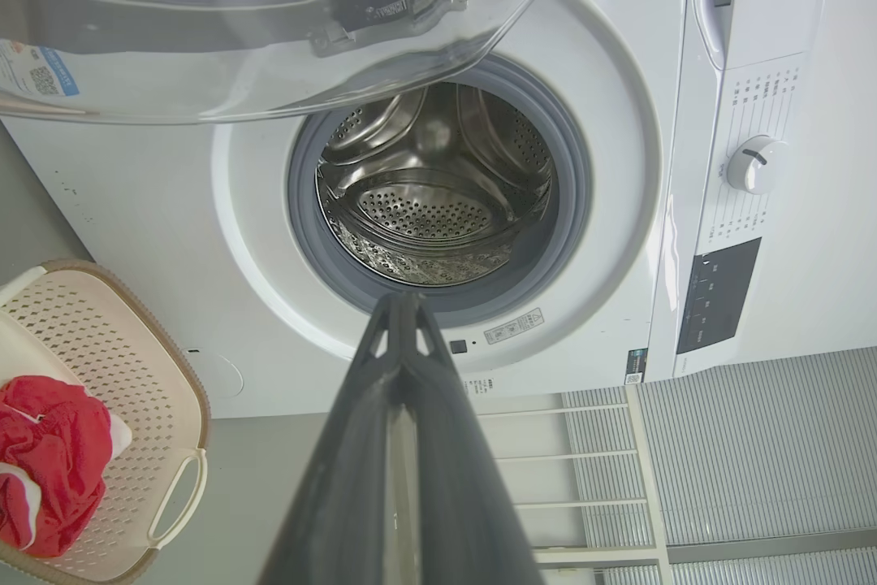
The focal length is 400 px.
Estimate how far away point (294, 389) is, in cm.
62.9
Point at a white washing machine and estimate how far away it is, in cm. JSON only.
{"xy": [644, 86], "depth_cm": 36.7}
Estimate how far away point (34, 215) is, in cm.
47.9
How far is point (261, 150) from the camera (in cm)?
44.2
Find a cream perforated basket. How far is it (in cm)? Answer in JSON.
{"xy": [59, 326], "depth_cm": 44.7}
